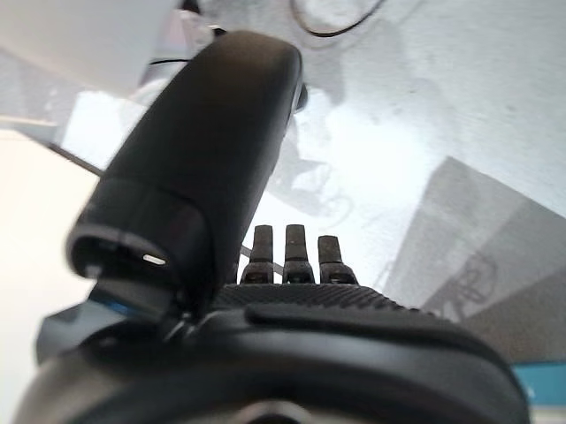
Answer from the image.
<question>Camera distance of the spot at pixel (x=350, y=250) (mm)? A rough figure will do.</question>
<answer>504 millimeters</answer>
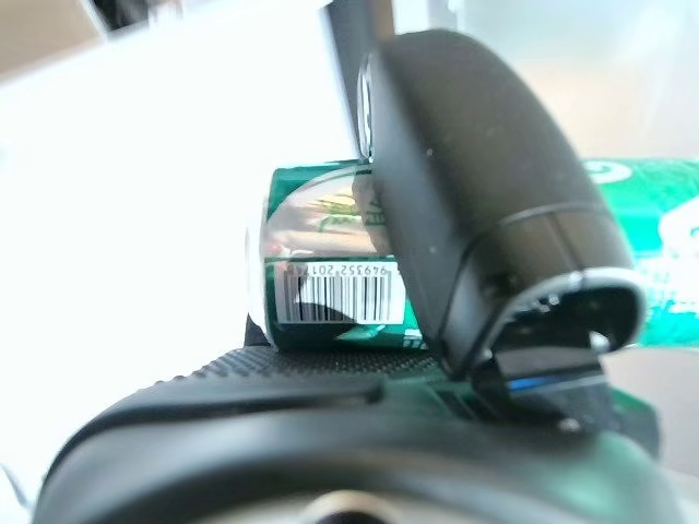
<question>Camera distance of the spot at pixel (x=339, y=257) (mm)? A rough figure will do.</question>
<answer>68 millimeters</answer>
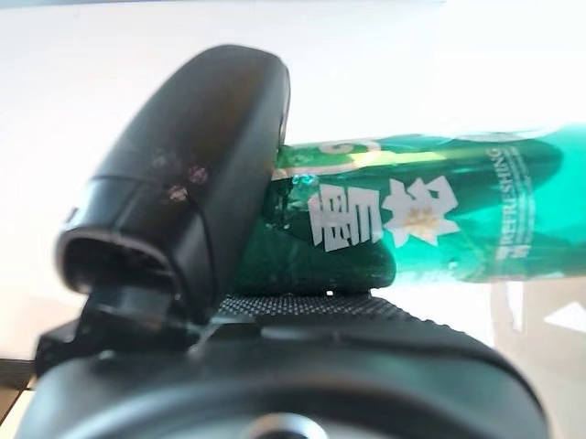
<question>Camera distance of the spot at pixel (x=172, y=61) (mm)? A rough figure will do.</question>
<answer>255 millimeters</answer>
